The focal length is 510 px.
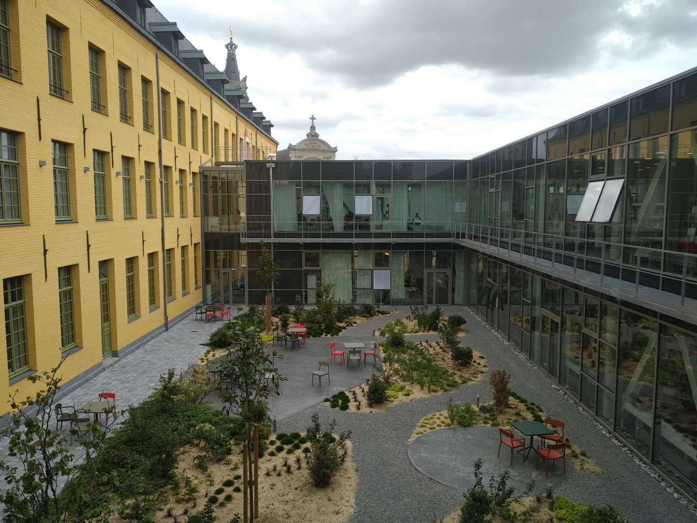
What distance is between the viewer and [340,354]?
18094 millimetres

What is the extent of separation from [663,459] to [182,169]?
22134 mm

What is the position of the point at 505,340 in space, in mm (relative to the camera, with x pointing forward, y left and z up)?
(20203, -6240, -3145)

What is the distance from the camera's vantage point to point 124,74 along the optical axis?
61.5ft

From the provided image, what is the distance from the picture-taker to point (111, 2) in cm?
1662

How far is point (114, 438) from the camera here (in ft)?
36.0

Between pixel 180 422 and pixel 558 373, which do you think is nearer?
pixel 180 422

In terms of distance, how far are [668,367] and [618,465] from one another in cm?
231

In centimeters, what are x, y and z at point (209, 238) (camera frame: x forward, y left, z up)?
(2742, 748, 122)

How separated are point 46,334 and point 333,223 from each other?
51.0 feet

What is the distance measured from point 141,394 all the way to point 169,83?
14.5 meters

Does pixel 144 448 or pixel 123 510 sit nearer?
pixel 123 510

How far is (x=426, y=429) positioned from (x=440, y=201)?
655 inches

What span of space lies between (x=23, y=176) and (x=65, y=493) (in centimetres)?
948

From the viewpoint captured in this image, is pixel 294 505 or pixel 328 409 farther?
pixel 328 409

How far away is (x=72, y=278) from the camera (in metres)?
15.1

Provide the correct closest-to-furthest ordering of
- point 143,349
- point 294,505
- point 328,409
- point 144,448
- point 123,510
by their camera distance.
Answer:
point 123,510 < point 294,505 < point 144,448 < point 328,409 < point 143,349

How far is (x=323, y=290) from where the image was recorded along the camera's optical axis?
24.1 meters

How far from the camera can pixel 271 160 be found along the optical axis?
1033 inches

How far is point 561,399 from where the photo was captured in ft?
46.0

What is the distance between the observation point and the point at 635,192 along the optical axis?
11.3 m

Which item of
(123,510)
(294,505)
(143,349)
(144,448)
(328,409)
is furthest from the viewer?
(143,349)

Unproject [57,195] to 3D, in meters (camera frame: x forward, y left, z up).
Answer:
(14.35, 8.20, 1.86)
